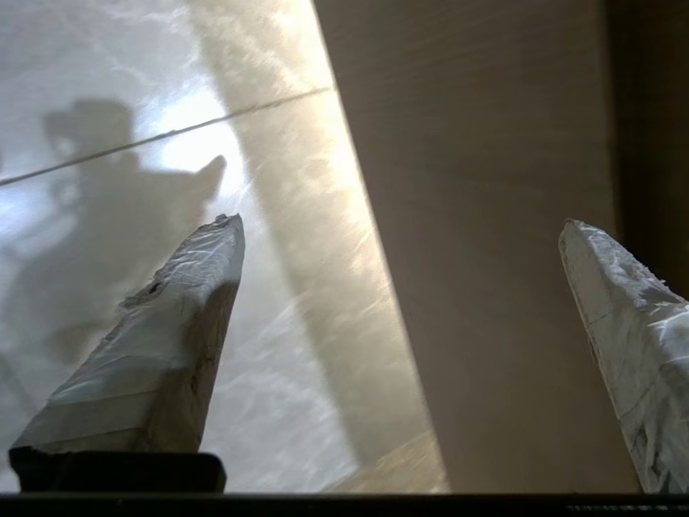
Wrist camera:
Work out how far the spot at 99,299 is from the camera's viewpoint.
It's about 580 millimeters away.
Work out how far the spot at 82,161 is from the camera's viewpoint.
It's about 544 millimeters away.
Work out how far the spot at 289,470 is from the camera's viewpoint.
It's about 703 millimeters away.
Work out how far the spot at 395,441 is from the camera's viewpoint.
It's about 763 millimeters away.
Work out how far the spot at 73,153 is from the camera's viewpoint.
It's about 540 millimeters away.
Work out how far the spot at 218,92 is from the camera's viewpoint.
It's about 577 millimeters away.
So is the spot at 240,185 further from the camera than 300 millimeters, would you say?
yes
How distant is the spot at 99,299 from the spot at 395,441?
About 497 millimeters, straight-line.
